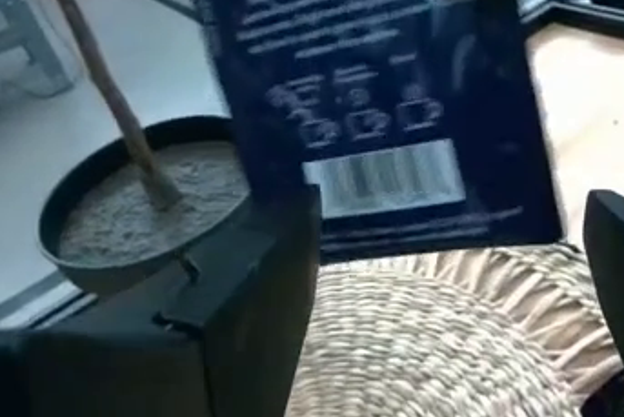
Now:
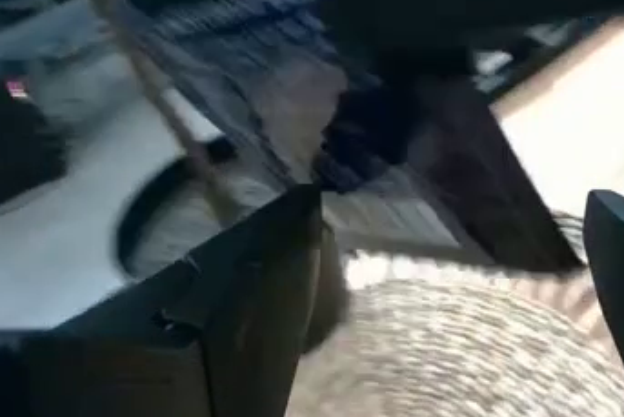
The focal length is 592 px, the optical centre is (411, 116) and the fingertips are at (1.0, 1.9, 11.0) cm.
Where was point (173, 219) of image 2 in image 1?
[103, 207]
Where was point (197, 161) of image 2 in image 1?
[135, 147]
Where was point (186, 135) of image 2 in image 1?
[127, 121]
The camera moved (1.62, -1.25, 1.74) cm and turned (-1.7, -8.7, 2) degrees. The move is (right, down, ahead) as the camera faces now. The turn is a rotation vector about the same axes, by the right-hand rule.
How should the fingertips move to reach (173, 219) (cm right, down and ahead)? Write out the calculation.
In image 1: (103, 207)
Lens distortion: small
Corrected for the turn = (103, 207) rotated by (1.7, 8.7, -2) degrees = (213, 192)
Parallax in x = 213 − 173 = 40 px
Pixels from centre = 213 − 411 = -198 px
Depth = (focal length × move right − pixels from centre × move ahead) ÷ parallax = (592 × 1.62 − (-198) × 1.74) ÷ 40 = (959.04 − (-344.52)) ÷ 40 = 1303.56 ÷ 40 = 32.6 cm
Right of the camera = (x − centre x) × depth ÷ focal length = (173 − 411) × 32.6 ÷ 592 = -13.1 cm
Down from the camera = (y − centre y) × depth ÷ focal length = (219 − 116) × 32.6 ÷ 592 = 5.7 cm
Offset = (right, down, depth) − fingertips = (-13.1, 5.7, 32.6) − (1.0, 1.9, 11.0) = (-14.1, 3.8, 21.6) cm
Between the fingers? no
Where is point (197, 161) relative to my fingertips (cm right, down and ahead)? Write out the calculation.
In image 1: (135, 147)
Lens distortion: small
Corrected for the turn = (135, 147) rotated by (1.7, 8.7, -2) degrees = (239, 136)
Parallax in x = 239 − 197 = 42 px
Pixels from centre = 239 − 411 = -172 px
Depth = (focal length × move right − pixels from centre × move ahead) ÷ parallax = (592 × 1.62 − (-172) × 1.74) ÷ 42 = (959.04 − (-299.28)) ÷ 42 = 1258.32 ÷ 42 = 30.0 cm
Right of the camera = (x − centre x) × depth ÷ focal length = (197 − 411) × 30.0 ÷ 592 = -10.8 cm
Down from the camera = (y − centre y) × depth ÷ focal length = (161 − 116) × 30.0 ÷ 592 = 2.3 cm
Offset = (right, down, depth) − fingertips = (-10.8, 2.3, 30.0) − (1.0, 1.9, 11.0) = (-11.8, 0.4, 19.0) cm
Between the fingers? no
